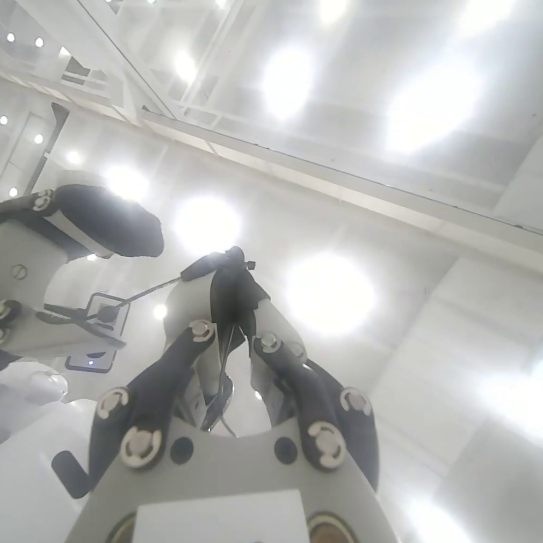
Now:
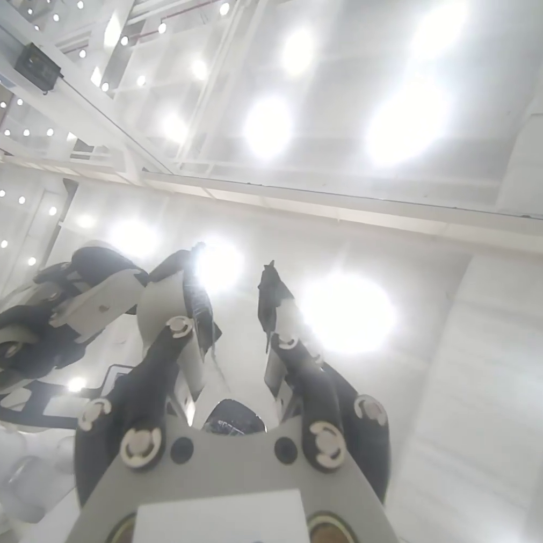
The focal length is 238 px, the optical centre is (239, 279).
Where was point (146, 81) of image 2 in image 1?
[157, 0]
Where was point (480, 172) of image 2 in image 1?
[489, 174]
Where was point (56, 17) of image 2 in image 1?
out of view
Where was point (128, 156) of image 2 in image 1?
[128, 88]
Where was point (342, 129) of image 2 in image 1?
[364, 101]
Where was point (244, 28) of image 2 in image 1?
out of view
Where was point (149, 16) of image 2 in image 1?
out of view
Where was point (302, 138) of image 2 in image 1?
[320, 103]
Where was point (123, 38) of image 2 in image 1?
out of view
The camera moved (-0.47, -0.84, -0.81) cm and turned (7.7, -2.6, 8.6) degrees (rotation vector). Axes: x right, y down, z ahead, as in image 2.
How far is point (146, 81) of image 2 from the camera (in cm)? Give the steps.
In image 1: (157, 0)
Lens distortion: small
Corrected for the turn = (157, 0) rotated by (-7.7, 2.6, -8.6) degrees = (146, 81)
Shift in x = 146 - 146 = 0 px, too small to triangulate
Depth ≈ 411.8 cm
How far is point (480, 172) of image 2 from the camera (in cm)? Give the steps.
In image 1: (489, 174)
Lens distortion: small
Corrected for the turn = (489, 174) rotated by (-7.7, 2.6, -8.6) degrees = (480, 171)
Shift in y = 171 - 172 = -1 px, too small to triangulate
Depth ≈ 197.0 cm
